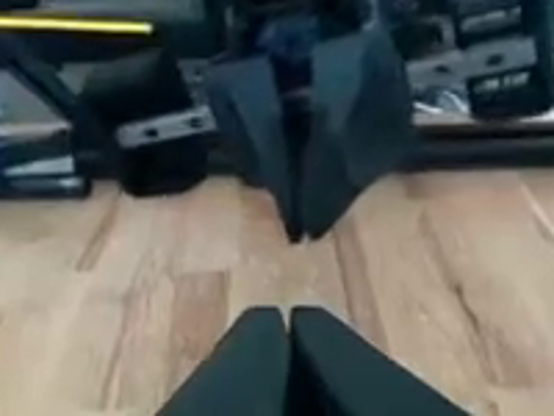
Looking at this photo, what's the depth of the surface at x=192, y=284?
Options: 114.7 centimeters | 58.2 centimeters
58.2 centimeters

Report the depth value at the surface at x=486, y=278.
Options: 197.5 centimeters | 108.0 centimeters | 59.0 centimeters
59.0 centimeters

How far is the surface at x=333, y=73 from me, looking through this camera?
Options: 59.7 centimeters | 186.5 centimeters | 105.5 centimeters | 33.8 centimeters
33.8 centimeters

Give me the range from the camera to the surface at x=405, y=140.
Options: 35.2 centimeters | 54.0 centimeters | 83.0 centimeters
35.2 centimeters

What's the distance to the surface at x=261, y=1 from the camera position?
Options: 17.1 centimeters | 35.0 centimeters | 8.3 centimeters
35.0 centimeters

Let me know whether the surface at x=20, y=339 is farther from the camera than 30 centimeters.
Options: No | Yes
Yes

How much distance lies between the surface at x=486, y=278 and the surface at x=333, y=73, point to point?
Options: 120.9 centimeters | 29.3 centimeters | 59.5 centimeters | 245.6 centimeters
29.3 centimeters

